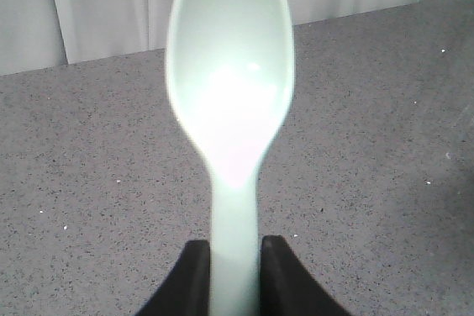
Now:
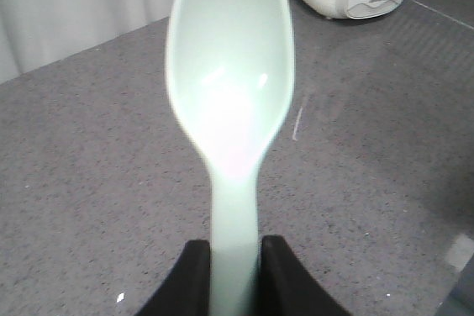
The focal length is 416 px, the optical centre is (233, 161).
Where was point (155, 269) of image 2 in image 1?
[350, 201]
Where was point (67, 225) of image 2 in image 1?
[282, 149]
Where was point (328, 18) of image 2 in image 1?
out of view
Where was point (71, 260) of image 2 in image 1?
[284, 175]
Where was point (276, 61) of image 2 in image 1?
moved
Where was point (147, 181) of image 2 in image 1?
[347, 135]
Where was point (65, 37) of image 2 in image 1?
[291, 8]
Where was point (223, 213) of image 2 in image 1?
moved
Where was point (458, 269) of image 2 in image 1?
out of view
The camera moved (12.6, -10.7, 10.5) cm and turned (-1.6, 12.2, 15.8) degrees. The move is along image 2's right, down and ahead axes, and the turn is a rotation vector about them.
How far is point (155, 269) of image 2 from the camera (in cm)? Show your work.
In image 1: (350, 201)
Lens distortion: small
With the camera's turn undone = (350, 201) rotated by (1.6, -12.2, -15.8) degrees = (264, 168)
Disparity in x = 264 - 155 = 109 px
Pixels from centre = 264 - 233 = 31 px
Depth = (focal length * move right - pixels from centre * move ahead) / disparity = (416 * 12.6 - 31 * 10.5) / 109 = (5241.6 - 325.5) / 109 = 4916.1 / 109 = 45.1 cm
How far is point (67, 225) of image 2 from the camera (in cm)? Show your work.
In image 1: (282, 149)
Lens distortion: small
With the camera's turn undone = (282, 149) rotated by (1.6, -12.2, -15.8) degrees = (187, 137)
Disparity in x = 187 - 67 = 120 px
Pixels from centre = 187 - 233 = -46 px
Depth = (focal length * move right - pixels from centre * move ahead) / disparity = (416 * 12.6 - (-46) * 10.5) / 120 = (5241.6 - (-483)) / 120 = 5724.6 / 120 = 47.7 cm
